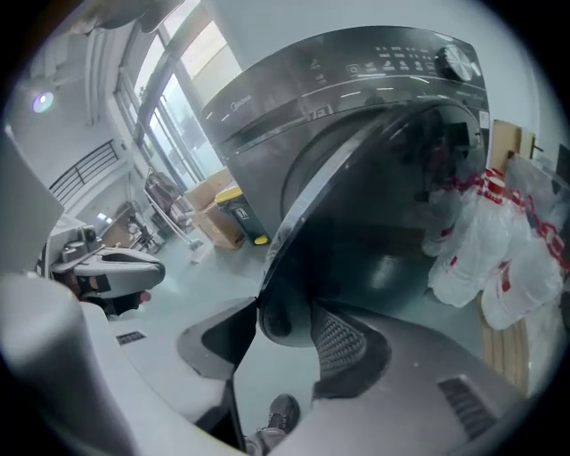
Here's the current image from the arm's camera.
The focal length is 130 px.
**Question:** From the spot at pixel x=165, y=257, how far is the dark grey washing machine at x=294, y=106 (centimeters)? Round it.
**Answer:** 299

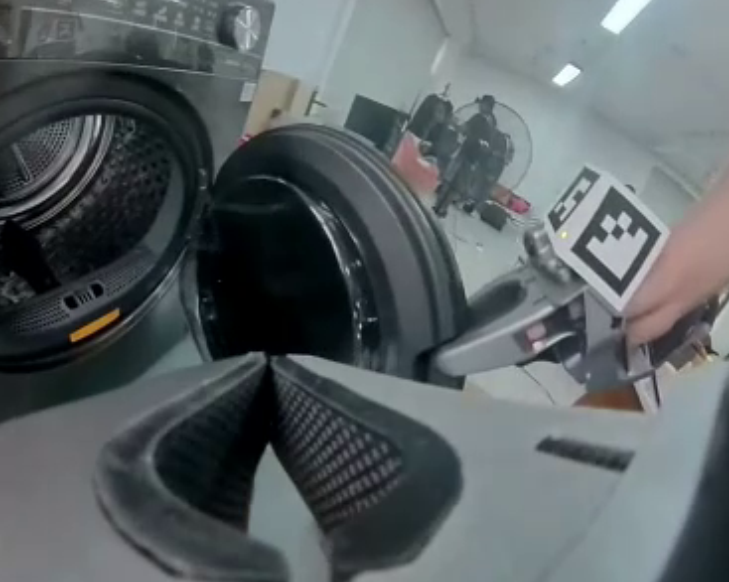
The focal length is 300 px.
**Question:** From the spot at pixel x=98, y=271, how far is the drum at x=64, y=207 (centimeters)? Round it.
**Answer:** 21

